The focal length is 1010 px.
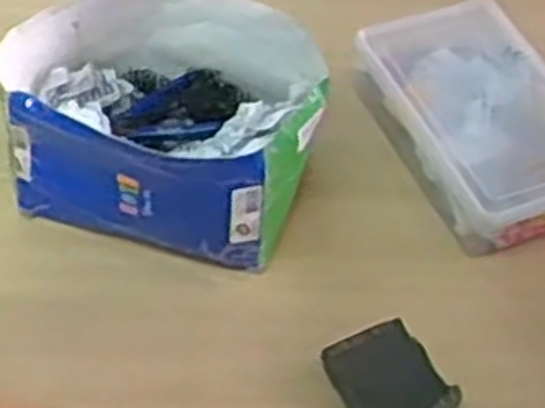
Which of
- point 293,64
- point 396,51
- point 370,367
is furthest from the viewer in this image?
point 396,51

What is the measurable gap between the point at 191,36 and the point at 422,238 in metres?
0.280

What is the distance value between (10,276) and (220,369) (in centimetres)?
19.3

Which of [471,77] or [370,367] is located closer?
[370,367]

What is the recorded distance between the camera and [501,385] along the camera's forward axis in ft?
2.841

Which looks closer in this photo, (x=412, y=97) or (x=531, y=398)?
(x=531, y=398)

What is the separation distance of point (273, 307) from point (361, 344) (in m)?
0.091

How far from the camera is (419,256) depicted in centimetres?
92.1

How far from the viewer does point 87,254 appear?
865 millimetres

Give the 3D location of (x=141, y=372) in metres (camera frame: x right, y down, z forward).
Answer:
(-0.106, 0.137, 0.822)

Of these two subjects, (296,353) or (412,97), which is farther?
(412,97)

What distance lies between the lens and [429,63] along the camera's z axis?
104.2 centimetres

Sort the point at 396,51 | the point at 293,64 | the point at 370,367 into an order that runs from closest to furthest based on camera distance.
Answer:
the point at 370,367 < the point at 293,64 < the point at 396,51

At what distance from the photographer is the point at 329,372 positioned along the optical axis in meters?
0.821

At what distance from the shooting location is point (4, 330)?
824 mm

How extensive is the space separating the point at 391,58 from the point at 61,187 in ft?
1.174

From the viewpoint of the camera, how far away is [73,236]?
2.876 ft

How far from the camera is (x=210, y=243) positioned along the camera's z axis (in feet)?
2.785

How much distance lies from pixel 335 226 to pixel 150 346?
206 millimetres

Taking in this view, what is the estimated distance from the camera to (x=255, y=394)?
81.9cm

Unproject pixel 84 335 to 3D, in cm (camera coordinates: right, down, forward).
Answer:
(-15.3, 10.7, 82.3)

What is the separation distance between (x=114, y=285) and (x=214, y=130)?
163 millimetres

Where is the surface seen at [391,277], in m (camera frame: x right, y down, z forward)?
(0.101, 0.063, 0.893)
